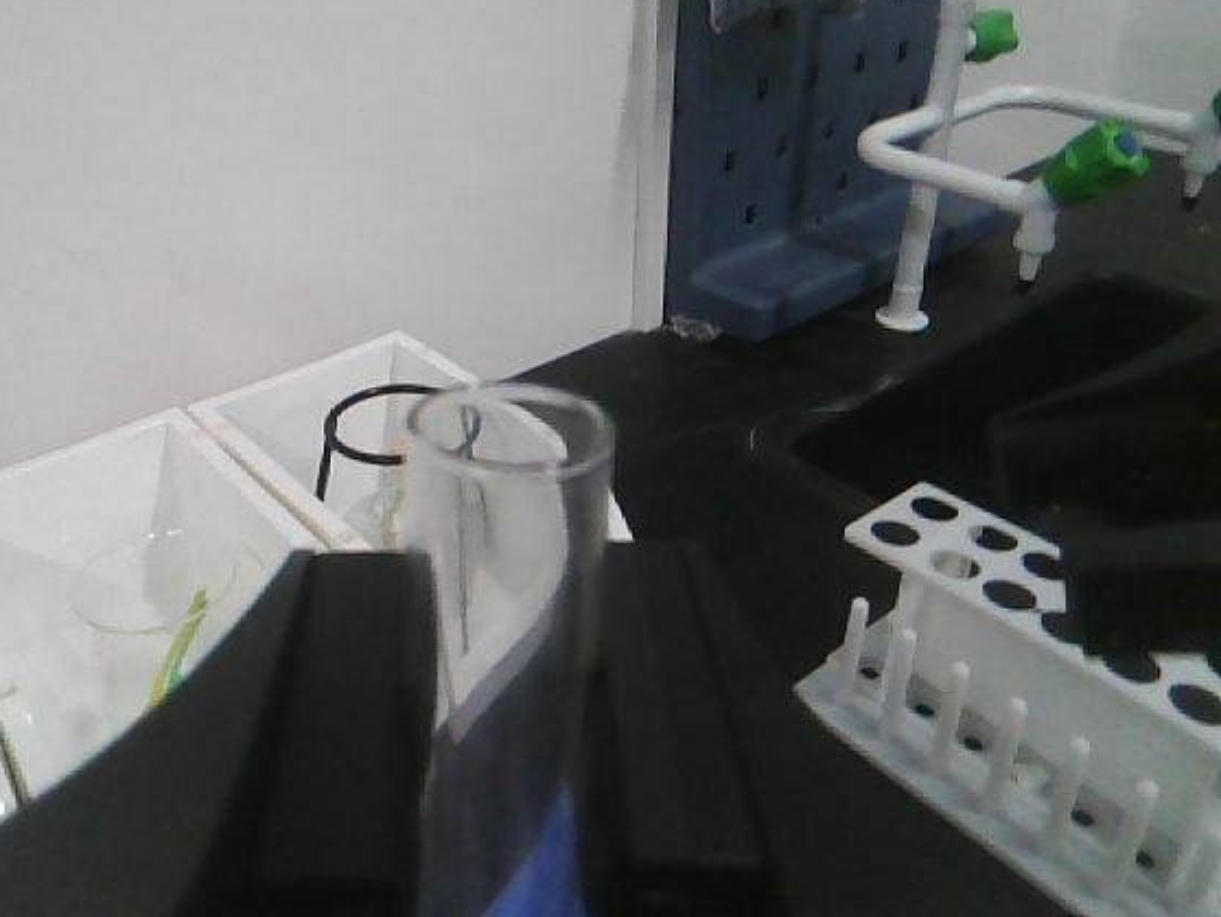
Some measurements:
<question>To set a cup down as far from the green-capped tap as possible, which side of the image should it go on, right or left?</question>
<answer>left</answer>
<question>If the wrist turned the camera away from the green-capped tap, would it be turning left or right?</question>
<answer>left</answer>
